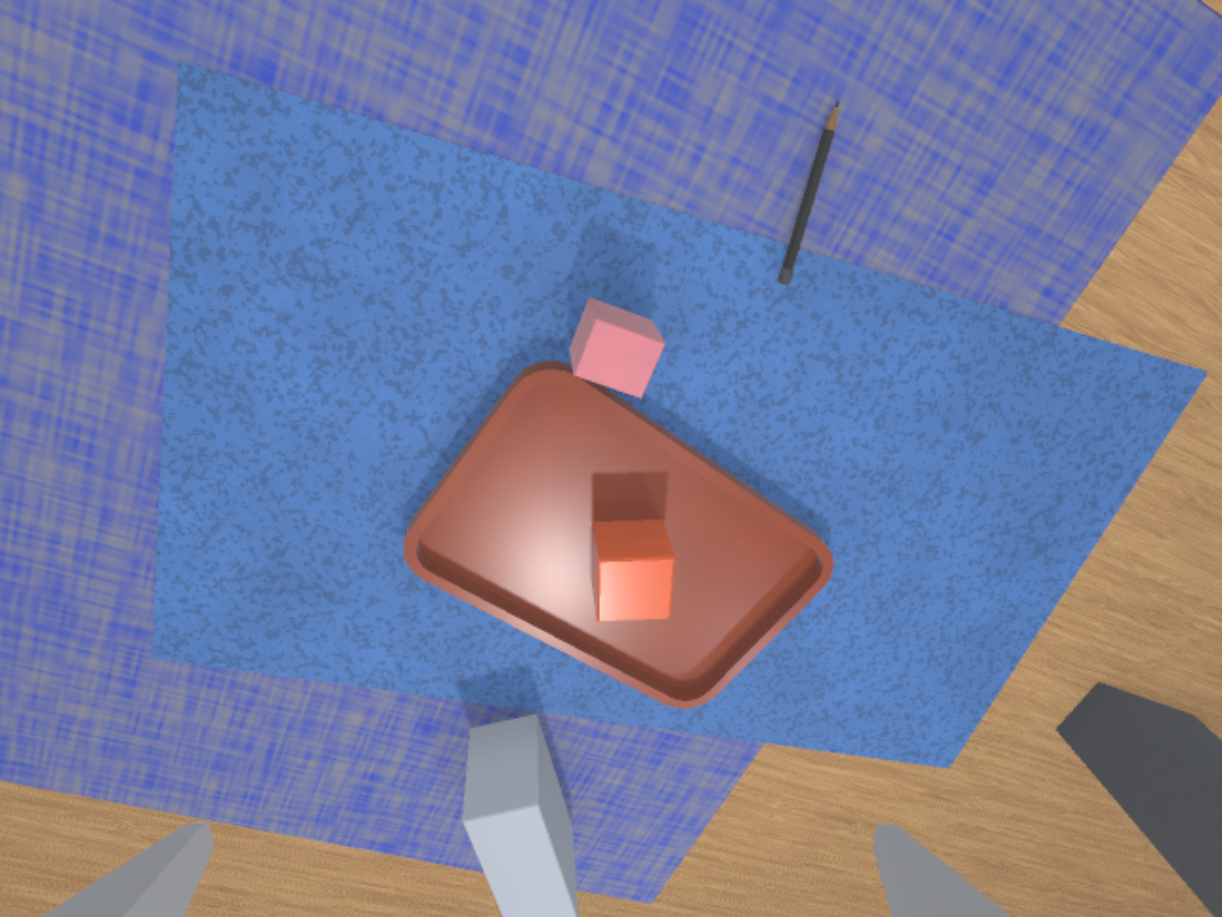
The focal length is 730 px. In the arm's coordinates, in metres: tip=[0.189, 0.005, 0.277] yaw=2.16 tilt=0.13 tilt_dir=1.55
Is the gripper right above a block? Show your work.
Block: pixel (615, 348)
Where the gripper would land: (529, 292)
Offset right in the picture ≈ 0.045 m
Offset up in the picture ≈ -0.021 m
Picture right, in the arm's axes = (cos(yaw), sin(yaw)) = (cos(2.16), sin(2.16)) = (-0.556, 0.831)
Picture up, in the arm's axes = (-sin(yaw), cos(yaw)) = (-0.831, -0.556)
Move = offset right × picture right + offset up × picture up = 0.045 × (-0.556, 0.831) + (-0.021) × (-0.831, -0.556) = (-0.008, 0.049) m
New position = tip + move = (0.189, 0.005) + (-0.008, 0.049) = (0.181, 0.054) m
Distance to move = √((-0.008)² + 0.049²) = 0.050 m
Lined up (within 0.02 m)? 0.050 ≥ 0.02, so no
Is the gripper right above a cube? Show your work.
Cube: pixel (632, 570)
Where the gripper would land: (529, 292)
Offset right in the picture ≈ 0.056 m
Offset up in the picture ≈ -0.163 m
Picture right, in the arm's axes = (cos(yaw), sin(yaw)) = (cos(2.16), sin(2.16)) = (-0.556, 0.831)
Picture up, in the arm's axes = (-sin(yaw), cos(yaw)) = (-0.831, -0.556)
Move = offset right × picture right + offset up × picture up = 0.056 × (-0.556, 0.831) + (-0.163) × (-0.831, -0.556) = (0.104, 0.137) m
New position = tip + move = (0.189, 0.005) + (0.104, 0.137) = (0.293, 0.142) m
Distance to move = √(0.104² + 0.137²) = 0.172 m
Lined up (within 0.02 m)? 0.172 ≥ 0.02, so no
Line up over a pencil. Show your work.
Pencil: pixel (808, 197)
Where the gripper would land: (529, 292)
Offset right in the picture ≈ 0.158 m
Offset up in the picture ≈ 0.052 m
Picture right, in the arm's axes = (cos(yaw), sin(yaw)) = (cos(2.16), sin(2.16)) = (-0.556, 0.831)
Picture up, in the arm's axes = (-sin(yaw), cos(yaw)) = (-0.831, -0.556)
Move = offset right × picture right + offset up × picture up = 0.158 × (-0.556, 0.831) + 0.052 × (-0.831, -0.556) = (-0.131, 0.102) m
New position = tip + move = (0.189, 0.005) + (-0.131, 0.102) = (0.058, 0.107) m
Distance to move = √((-0.131)² + 0.102²) = 0.166 m
Lined up before moving (within 0.02 m)? 0.166 ≥ 0.02, so no
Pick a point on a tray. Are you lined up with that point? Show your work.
Tray: pixel (611, 469)
Where the gripper would land: (529, 292)
Offset right in the picture ≈ 0.048 m
Offset up in the picture ≈ -0.115 m
Picture right, in the arm's axes = (cos(yaw), sin(yaw)) = (cos(2.16), sin(2.16)) = (-0.556, 0.831)
Picture up, in the arm's axes = (-sin(yaw), cos(yaw)) = (-0.831, -0.556)
Move = offset right × picture right + offset up × picture up = 0.048 × (-0.556, 0.831) + (-0.115) × (-0.831, -0.556) = (0.069, 0.104) m
New position = tip + move = (0.189, 0.005) + (0.069, 0.104) = (0.258, 0.109) m
Distance to move = √(0.069² + 0.104²) = 0.125 m
Lined up (within 0.02 m)? 0.125 ≥ 0.02, so no
